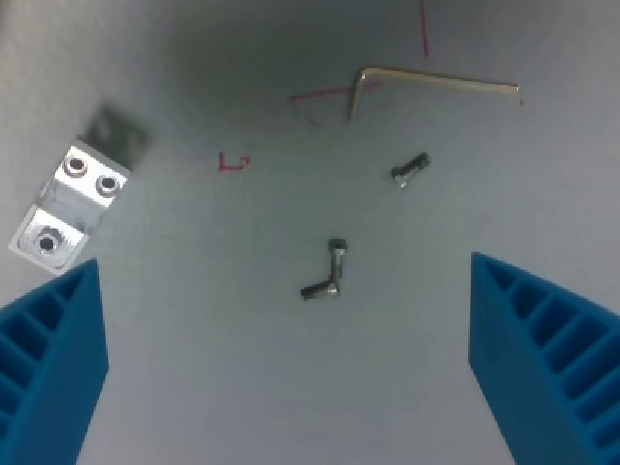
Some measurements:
[request] Could you estimate how far point 360,298 is from the camera, in cm?
[reply] 35.6 cm, roughly.
[request] Estimate the true distance between point 479,69 and point 172,110. In cm, please.
[reply] Roughly 10.8 cm.
[request] Can you estimate how far point 601,125 is from point 360,298, in cm?
[reply] About 10.8 cm, straight-line.
[request] 20 cm: is point 601,125 farther than that from the camera? True or false?
[reply] True.
[request] Estimate the distance from the camera to point 146,318. In cm, please.
[reply] Depth: 35.6 cm.
[request] How far from point 99,224 is point 278,199, in cm?
[reply] roughly 6.7 cm
